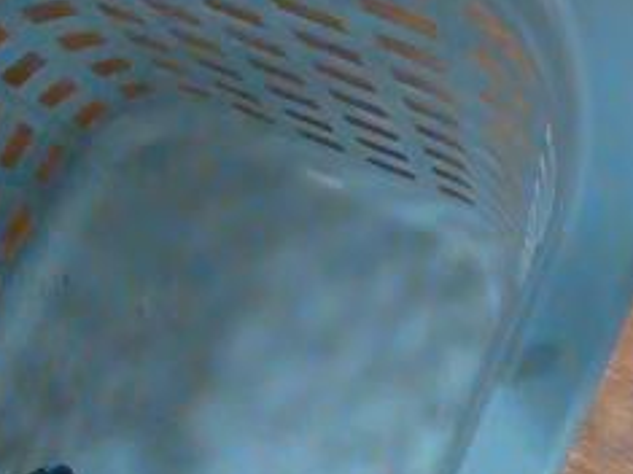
Question: In this picture, how far from the camera is point x=367, y=60? Answer in cm.
Answer: Somewhere near 27 cm.

Question: What's the z-distance of point x=569, y=211 from the camera? Answer in cm.
Answer: Roughly 14 cm from the viewpoint.

Question: Quick one: point x=20, y=443 nearer the lens than point x=526, y=437? Answer yes or no.
Answer: no

Question: Please report the distance between the lens and point x=389, y=189. Answer in cm.
Answer: 41 cm, roughly.

Question: Could you tell me how far apart point x=526, y=437 and point x=389, y=189 really are? Answer in cm.
Answer: Around 29 cm.

Question: Which has the larger distance to the camera, point x=435, y=36 or point x=184, y=22?
Answer: Point x=184, y=22 is further away.

